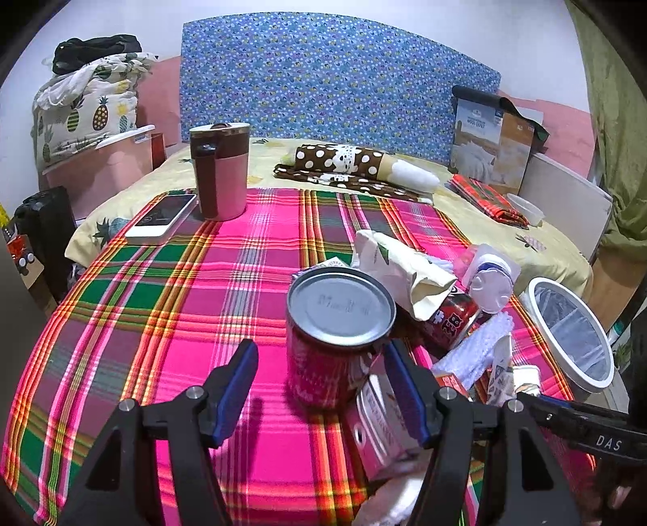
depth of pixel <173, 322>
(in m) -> 0.186 meters.
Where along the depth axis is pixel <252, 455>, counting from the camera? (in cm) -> 11.8 centimeters.
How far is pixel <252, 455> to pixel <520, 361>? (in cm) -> 25.7 centimeters.
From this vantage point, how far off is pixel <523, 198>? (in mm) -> 1028 millimeters.
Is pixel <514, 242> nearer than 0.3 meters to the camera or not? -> No.
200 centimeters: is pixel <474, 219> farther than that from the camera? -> No.
